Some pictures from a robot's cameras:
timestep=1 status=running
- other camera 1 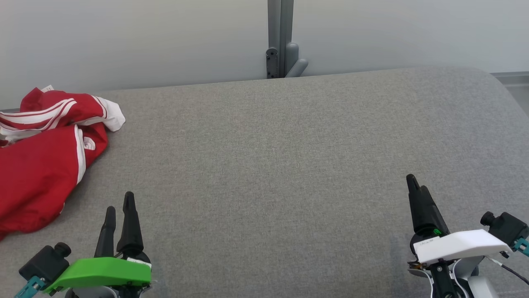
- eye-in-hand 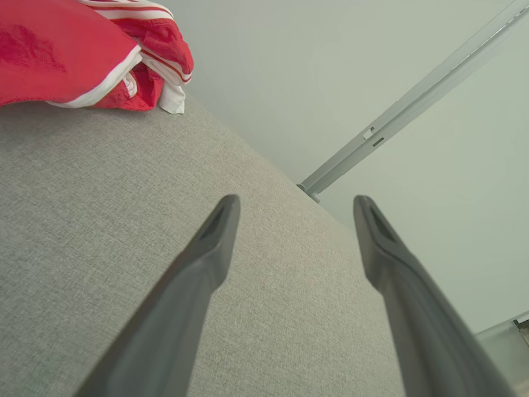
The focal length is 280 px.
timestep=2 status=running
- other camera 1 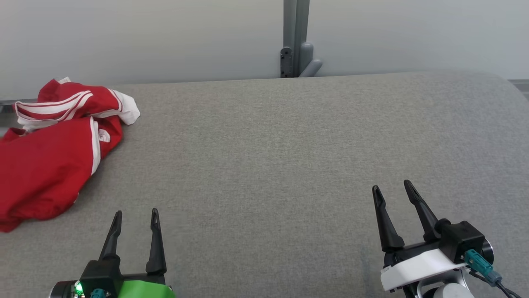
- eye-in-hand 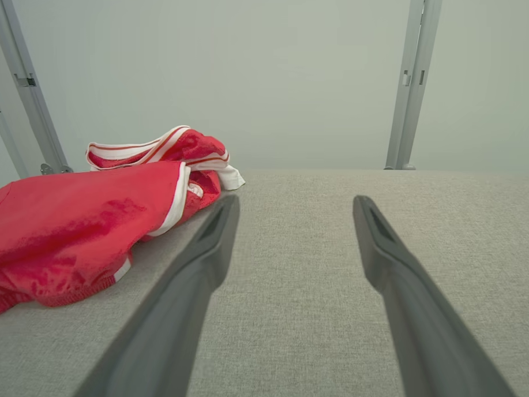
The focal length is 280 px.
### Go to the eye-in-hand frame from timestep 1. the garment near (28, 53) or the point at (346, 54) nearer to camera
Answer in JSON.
{"estimate": "garment near (28, 53)"}

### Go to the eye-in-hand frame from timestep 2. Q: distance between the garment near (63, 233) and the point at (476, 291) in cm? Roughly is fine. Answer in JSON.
{"estimate_cm": 37}

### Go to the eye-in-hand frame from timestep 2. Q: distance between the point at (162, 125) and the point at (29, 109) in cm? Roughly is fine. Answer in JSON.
{"estimate_cm": 33}

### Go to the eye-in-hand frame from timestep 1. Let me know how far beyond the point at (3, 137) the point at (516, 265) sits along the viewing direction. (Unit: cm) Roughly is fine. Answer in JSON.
{"estimate_cm": 72}

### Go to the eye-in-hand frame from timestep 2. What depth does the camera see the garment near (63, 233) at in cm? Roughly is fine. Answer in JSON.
{"estimate_cm": 25}

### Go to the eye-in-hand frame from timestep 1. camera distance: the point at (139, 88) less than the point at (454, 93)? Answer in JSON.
{"estimate": true}

